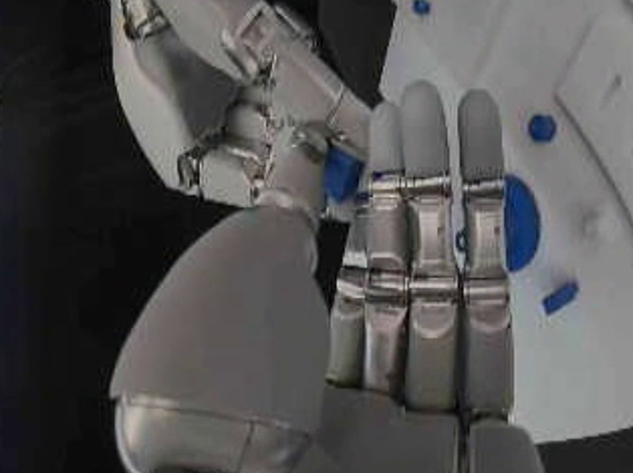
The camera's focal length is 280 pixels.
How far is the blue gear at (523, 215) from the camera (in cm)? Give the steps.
Real size ≈ 4.8 cm
Opposite edges: (523, 182), (523, 268)
Apparent size = 268 - 182 = 86 px
Distance = focal length × real size / apparent size = 280 × 4.8 / 86 = 15.6 cm
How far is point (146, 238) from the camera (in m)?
0.687
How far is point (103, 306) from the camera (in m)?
0.577
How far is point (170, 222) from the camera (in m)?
0.721
